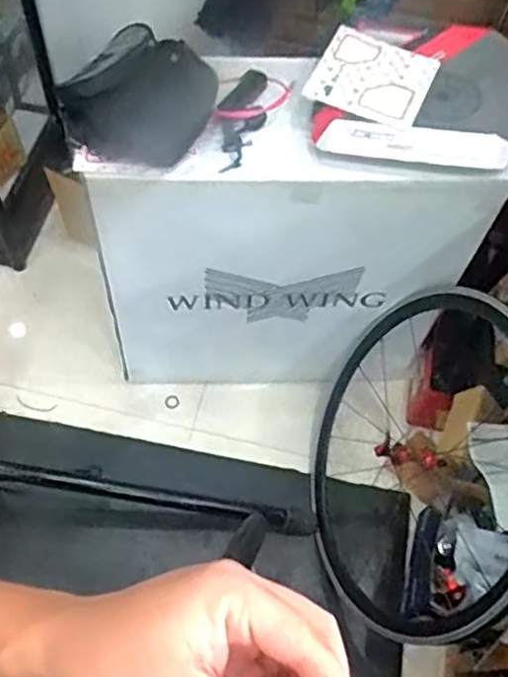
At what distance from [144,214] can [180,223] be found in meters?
0.06

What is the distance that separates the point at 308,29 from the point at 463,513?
3.496 feet

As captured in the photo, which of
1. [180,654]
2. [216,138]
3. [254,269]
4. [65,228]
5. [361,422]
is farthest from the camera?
[65,228]

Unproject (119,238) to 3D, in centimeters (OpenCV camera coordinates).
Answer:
(-23.5, -17.4, 115.6)

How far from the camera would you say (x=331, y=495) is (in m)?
1.45

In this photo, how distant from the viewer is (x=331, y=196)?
3.559 ft

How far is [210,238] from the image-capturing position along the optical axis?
3.832 ft

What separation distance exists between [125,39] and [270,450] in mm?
902

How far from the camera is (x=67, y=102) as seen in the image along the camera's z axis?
1.01 meters

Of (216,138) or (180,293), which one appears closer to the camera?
(216,138)

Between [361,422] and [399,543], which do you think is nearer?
[399,543]

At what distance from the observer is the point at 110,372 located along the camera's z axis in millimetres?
1635

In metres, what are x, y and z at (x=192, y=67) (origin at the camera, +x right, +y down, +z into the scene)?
(-0.093, -0.410, 1.017)

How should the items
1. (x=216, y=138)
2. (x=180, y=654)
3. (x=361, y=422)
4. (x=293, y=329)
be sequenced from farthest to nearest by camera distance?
(x=361, y=422) → (x=293, y=329) → (x=216, y=138) → (x=180, y=654)

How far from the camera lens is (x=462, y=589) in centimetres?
112.4

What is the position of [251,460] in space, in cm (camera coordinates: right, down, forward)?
(-0.7, 28.4, 152.0)

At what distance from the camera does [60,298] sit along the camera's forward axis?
175.5cm

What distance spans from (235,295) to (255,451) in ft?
1.35

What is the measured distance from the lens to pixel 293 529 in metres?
1.44

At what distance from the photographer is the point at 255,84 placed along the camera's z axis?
1128 mm

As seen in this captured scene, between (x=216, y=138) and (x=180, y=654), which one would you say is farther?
(x=216, y=138)

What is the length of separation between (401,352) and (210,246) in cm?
61.4

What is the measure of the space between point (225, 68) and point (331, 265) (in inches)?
15.43
